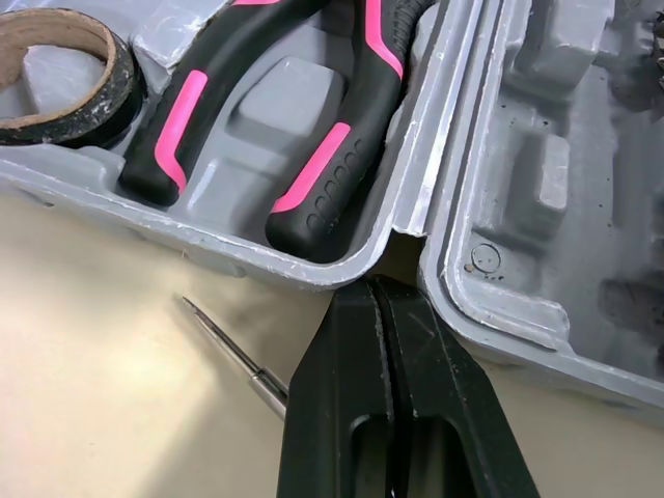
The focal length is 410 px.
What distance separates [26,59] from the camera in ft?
0.315

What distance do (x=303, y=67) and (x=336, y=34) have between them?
21mm

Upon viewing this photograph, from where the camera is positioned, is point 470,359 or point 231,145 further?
point 231,145

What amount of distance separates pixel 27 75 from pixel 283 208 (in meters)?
0.072

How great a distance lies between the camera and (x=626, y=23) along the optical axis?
0.422 feet

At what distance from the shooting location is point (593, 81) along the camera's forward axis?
12.4 centimetres

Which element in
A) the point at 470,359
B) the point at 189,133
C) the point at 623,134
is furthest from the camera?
the point at 623,134

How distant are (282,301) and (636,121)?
11.2 centimetres

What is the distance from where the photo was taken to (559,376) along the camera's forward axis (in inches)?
3.09

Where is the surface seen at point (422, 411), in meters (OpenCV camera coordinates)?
(0.012, 0.022, 0.056)

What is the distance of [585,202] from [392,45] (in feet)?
0.216

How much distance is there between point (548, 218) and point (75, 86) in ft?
0.384

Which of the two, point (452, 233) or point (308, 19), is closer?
point (452, 233)

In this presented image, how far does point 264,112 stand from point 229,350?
0.059 meters

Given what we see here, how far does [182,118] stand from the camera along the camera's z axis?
0.291 feet

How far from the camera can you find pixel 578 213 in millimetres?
107

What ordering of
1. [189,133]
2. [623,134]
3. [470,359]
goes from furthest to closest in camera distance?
1. [623,134]
2. [189,133]
3. [470,359]

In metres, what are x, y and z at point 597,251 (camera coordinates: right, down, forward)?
(0.066, 0.000, 0.102)

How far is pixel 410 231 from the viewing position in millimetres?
84

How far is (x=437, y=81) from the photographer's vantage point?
0.322 feet

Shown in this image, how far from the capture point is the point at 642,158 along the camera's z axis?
4.31 inches

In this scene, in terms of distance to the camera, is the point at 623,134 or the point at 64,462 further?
the point at 623,134

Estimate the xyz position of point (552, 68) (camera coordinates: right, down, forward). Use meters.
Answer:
(0.063, -0.052, 0.116)
